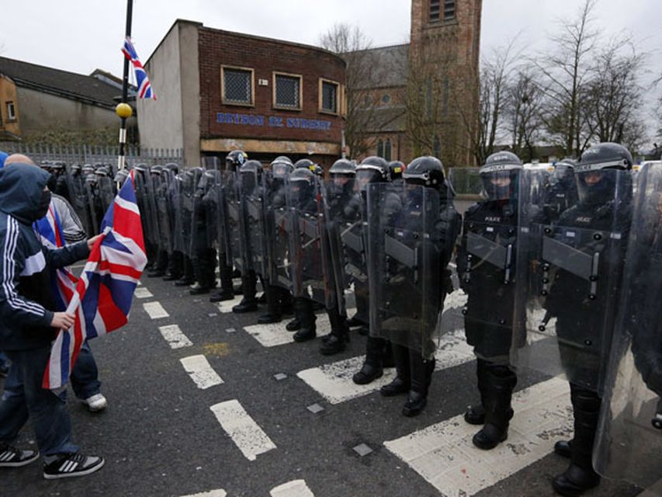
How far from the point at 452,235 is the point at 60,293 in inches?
114

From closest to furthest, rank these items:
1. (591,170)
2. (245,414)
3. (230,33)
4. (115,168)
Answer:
(591,170), (245,414), (115,168), (230,33)

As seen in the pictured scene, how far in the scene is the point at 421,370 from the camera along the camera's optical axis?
3642 millimetres

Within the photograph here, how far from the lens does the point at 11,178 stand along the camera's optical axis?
8.26 feet

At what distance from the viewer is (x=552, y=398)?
12.9 ft

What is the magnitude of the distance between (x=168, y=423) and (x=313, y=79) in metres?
18.9

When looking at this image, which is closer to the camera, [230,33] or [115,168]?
[115,168]

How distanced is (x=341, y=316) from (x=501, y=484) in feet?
7.96

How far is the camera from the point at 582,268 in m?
2.46

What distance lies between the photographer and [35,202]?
257cm

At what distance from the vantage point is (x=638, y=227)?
201 cm

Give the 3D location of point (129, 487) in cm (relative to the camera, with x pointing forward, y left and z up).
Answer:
(272, 128, -151)

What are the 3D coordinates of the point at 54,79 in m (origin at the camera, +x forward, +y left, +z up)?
(30.83, 19.93, 12.17)

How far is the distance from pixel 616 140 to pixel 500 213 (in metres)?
21.3

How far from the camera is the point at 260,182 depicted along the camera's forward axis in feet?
18.6

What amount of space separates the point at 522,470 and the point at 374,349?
165 centimetres

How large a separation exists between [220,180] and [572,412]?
524cm

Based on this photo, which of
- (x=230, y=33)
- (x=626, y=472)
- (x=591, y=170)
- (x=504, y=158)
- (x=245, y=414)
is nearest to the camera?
(x=626, y=472)

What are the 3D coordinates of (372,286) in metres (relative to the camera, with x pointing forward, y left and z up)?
(3.70, -0.35, -0.32)

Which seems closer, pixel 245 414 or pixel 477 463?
pixel 477 463

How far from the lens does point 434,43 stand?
37.3 meters

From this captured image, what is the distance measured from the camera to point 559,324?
103 inches
